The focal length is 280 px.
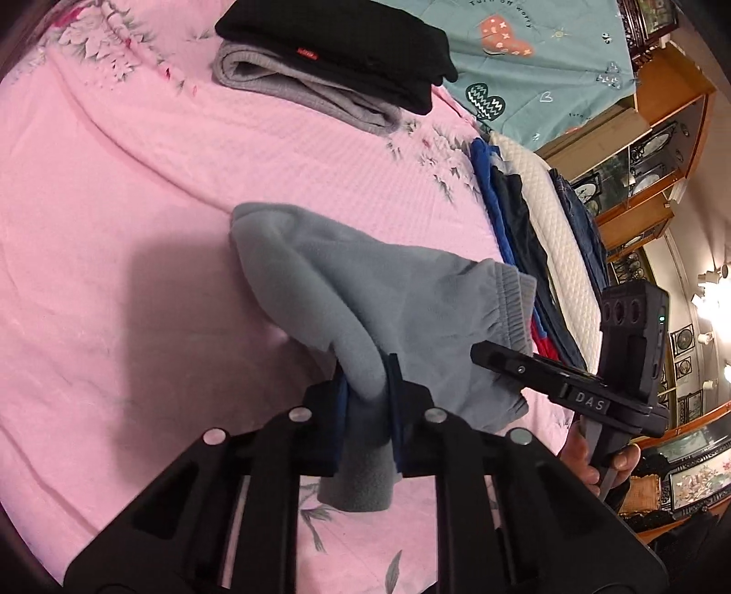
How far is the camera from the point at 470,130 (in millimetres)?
581

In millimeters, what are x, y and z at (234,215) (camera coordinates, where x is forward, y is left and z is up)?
(163, 84, 48)

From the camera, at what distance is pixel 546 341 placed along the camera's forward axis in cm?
43.8

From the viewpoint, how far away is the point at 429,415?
0.077 m

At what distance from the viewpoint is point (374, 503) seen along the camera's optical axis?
87 mm

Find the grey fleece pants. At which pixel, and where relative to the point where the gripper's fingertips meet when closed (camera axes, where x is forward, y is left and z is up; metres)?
(346, 292), offset (0.003, 0.008, 0.034)

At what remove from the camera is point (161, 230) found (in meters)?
0.141

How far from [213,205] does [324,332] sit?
12.9cm

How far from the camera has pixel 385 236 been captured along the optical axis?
0.889 ft

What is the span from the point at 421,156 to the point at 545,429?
46.5cm

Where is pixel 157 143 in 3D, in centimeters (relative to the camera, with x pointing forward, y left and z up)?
(14.7, 15.8, 11.1)

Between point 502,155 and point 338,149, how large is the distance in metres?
0.526

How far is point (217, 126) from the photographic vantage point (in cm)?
18.6

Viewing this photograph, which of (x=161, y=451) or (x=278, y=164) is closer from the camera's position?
(x=161, y=451)

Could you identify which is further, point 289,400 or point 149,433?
point 289,400

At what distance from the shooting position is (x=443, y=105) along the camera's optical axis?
52.3 centimetres

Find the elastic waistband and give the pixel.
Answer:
(516, 311)

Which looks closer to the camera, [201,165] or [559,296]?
[201,165]

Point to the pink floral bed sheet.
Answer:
(114, 205)

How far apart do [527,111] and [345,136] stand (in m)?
0.729
